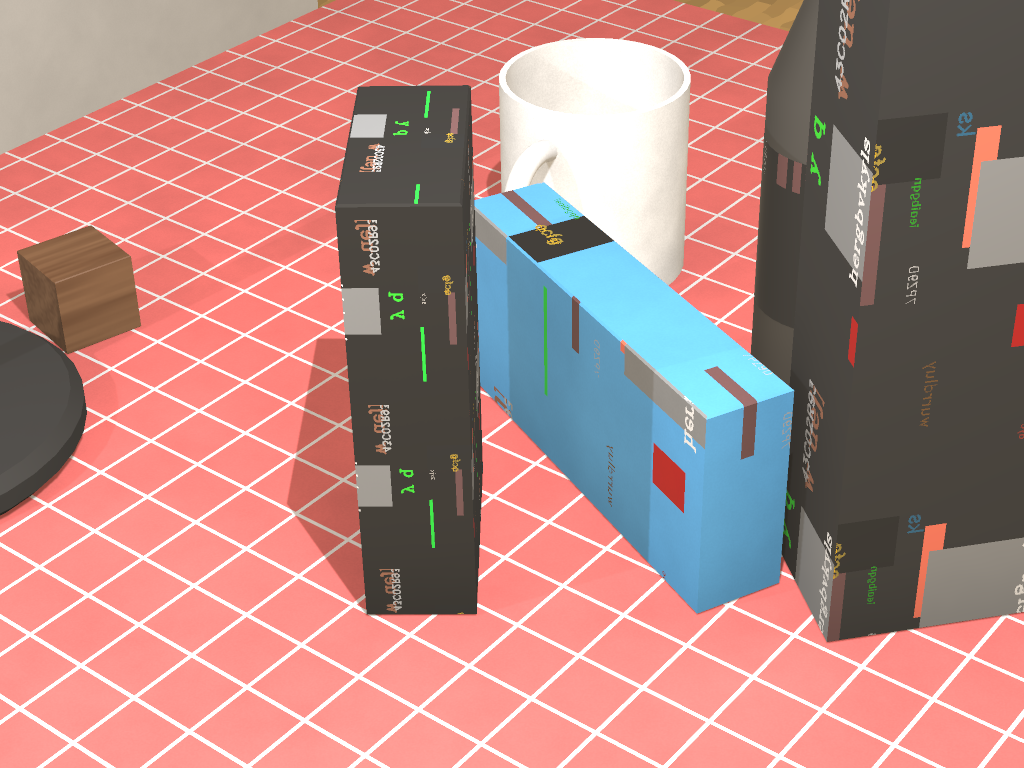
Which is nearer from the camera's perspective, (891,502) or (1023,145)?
(1023,145)

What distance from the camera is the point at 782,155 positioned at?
0.74 m

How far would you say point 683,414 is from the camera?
2.152 ft

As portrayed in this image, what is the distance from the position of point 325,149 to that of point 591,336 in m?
0.35

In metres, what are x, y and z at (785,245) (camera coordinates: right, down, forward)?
(0.110, -0.056, 0.761)

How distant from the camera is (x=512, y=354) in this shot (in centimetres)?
77.6

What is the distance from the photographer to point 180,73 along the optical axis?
3.600ft

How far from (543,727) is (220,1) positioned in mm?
804

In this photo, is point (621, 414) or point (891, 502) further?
point (621, 414)

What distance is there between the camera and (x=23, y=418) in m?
0.77

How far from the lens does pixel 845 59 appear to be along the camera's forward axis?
0.58 m

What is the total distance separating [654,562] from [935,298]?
0.17 meters

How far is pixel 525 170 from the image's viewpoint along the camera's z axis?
817 millimetres

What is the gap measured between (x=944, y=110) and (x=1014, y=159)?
3.2cm

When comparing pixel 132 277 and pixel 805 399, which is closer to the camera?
pixel 805 399

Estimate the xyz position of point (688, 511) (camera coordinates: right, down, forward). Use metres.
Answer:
(0.063, 0.045, 0.673)

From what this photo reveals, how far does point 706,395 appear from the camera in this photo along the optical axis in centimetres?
65.3
